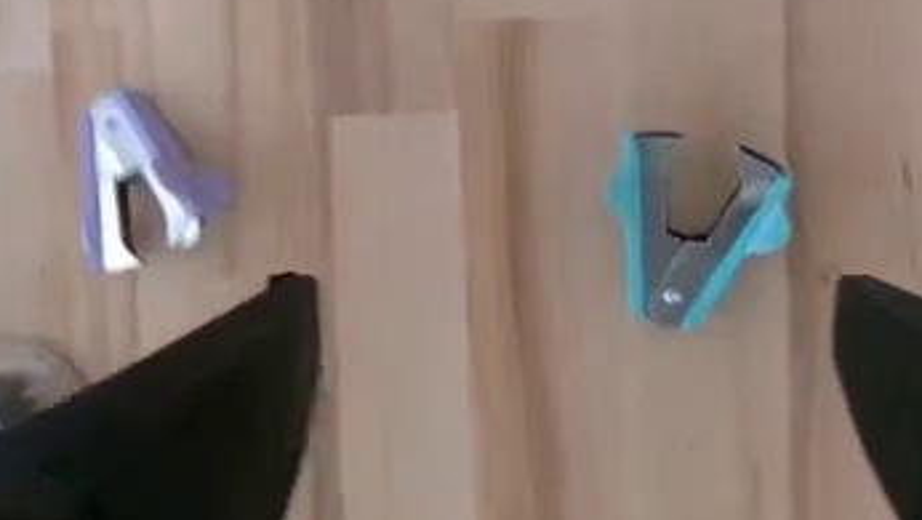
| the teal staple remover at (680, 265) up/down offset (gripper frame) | down by 4.8cm |
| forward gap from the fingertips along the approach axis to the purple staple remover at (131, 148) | 15.5cm |
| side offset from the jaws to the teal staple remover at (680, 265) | right by 3.6cm |
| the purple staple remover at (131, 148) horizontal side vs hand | left |
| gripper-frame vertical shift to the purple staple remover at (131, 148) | down by 2.8cm |
